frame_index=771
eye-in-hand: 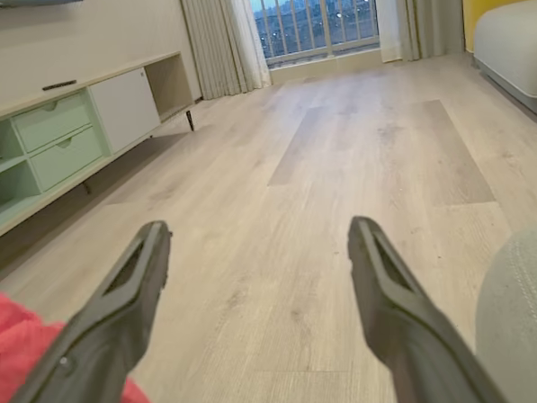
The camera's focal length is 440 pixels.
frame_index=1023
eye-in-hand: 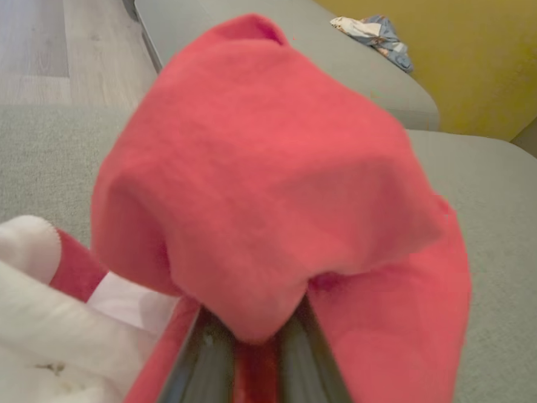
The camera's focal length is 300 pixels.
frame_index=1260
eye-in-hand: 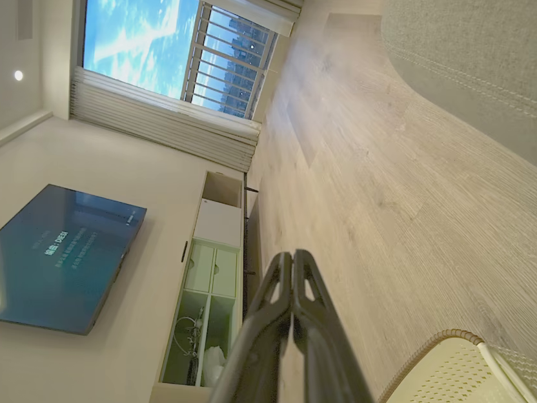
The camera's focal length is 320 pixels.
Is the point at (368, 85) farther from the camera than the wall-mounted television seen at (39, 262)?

Nope

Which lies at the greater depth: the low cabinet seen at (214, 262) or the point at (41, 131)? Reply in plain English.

When the low cabinet seen at (214, 262) and the point at (41, 131) are compared by camera distance, the farther is the point at (41, 131).

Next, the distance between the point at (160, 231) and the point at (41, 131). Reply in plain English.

Measured point to point, the point at (160, 231) and the point at (41, 131) are 184 cm apart.

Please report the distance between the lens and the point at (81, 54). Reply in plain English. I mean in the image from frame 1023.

In camera coordinates, the point at (81, 54) has a depth of 100 cm.

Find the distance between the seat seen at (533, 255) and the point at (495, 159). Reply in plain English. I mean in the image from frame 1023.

distance from the seat seen at (533, 255) to the point at (495, 159) is roughly 24 cm

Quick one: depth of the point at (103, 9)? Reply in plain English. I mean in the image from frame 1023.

The camera sees the point at (103, 9) at a depth of 131 cm.

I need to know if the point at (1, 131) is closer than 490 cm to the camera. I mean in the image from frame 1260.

Yep

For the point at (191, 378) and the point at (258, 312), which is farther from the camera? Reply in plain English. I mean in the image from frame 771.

Of the pair the point at (191, 378) and the point at (258, 312), the one farther out is the point at (258, 312).

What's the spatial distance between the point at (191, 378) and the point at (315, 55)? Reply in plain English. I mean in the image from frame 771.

The point at (191, 378) and the point at (315, 55) sit about 343 cm from each other.

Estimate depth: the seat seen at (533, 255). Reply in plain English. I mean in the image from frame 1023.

The distance from the camera to the seat seen at (533, 255) is 35 cm.

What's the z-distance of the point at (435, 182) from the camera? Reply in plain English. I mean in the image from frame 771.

From where the picture was taken, the point at (435, 182) is about 142 cm away.

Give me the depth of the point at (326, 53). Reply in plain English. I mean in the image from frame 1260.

The z-distance from the camera to the point at (326, 53) is 194 cm.

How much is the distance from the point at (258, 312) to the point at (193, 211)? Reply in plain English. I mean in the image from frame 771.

A straight line from the point at (258, 312) to the point at (193, 211) would be 68 cm long.

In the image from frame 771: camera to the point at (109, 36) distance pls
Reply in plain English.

The z-distance from the camera to the point at (109, 36) is 261 cm.

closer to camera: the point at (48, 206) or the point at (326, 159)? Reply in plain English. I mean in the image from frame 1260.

Comparing the point at (48, 206) and the point at (326, 159), the smaller distance from the camera belongs to the point at (326, 159).

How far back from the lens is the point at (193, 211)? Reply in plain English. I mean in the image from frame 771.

Seen from the camera, the point at (193, 211) lies at a depth of 161 cm.

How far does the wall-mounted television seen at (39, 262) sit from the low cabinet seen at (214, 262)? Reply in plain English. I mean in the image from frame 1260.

The segment joining the low cabinet seen at (214, 262) and the wall-mounted television seen at (39, 262) has a length of 97 cm.

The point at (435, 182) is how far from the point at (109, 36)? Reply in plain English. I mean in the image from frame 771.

The straight-line distance between the point at (109, 36) and the point at (435, 182) is 212 cm.

